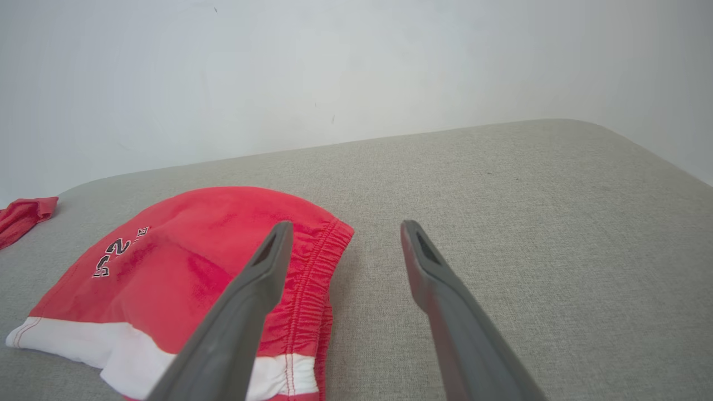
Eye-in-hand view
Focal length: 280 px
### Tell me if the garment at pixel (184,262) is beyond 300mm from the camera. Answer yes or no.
no

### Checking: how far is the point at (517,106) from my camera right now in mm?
558mm

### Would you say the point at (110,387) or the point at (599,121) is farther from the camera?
the point at (599,121)

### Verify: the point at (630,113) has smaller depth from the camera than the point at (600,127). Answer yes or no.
no

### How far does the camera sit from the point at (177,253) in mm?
195mm

